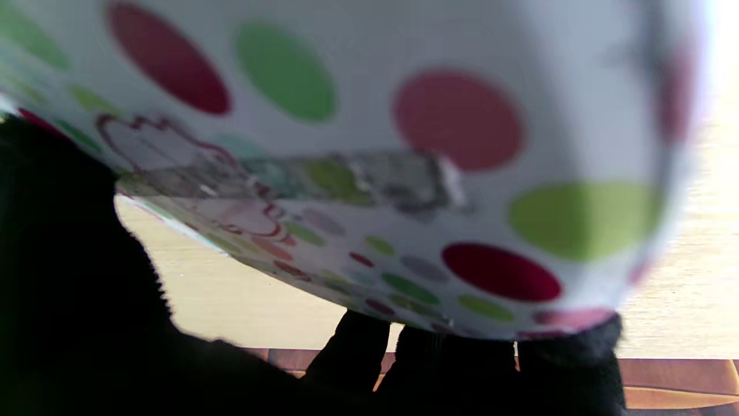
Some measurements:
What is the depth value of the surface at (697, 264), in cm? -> 15.2 cm.
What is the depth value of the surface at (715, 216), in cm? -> 11.5 cm.
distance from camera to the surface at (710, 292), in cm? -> 18.2 cm.
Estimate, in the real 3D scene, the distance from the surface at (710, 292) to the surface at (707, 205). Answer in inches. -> 4.7 in.
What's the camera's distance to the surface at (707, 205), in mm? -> 110 mm.
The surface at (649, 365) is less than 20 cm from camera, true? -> Nope.
